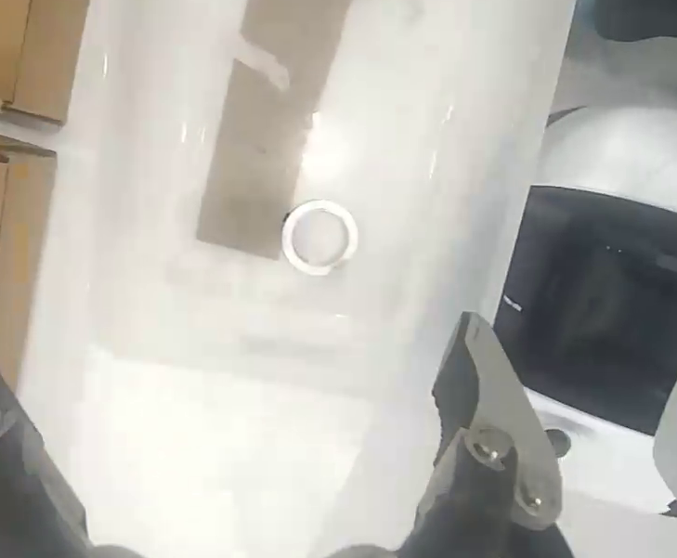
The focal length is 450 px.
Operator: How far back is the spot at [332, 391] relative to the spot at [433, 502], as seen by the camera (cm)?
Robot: 24.4 centimeters
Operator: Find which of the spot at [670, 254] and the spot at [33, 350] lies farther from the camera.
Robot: the spot at [670, 254]
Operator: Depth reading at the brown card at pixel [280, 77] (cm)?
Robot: 28.2 centimeters
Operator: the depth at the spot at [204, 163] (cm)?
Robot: 28.8 centimeters
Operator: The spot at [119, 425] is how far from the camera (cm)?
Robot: 31.8 centimeters
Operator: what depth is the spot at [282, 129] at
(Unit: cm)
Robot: 28.8 centimeters
